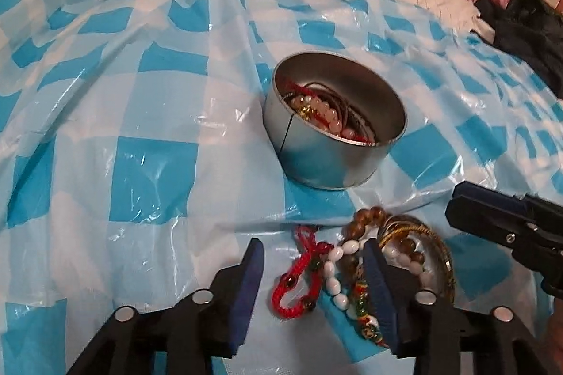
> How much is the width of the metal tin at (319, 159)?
Something like 8.5cm.
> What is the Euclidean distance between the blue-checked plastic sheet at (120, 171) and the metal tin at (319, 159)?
My estimate is 12.6cm.
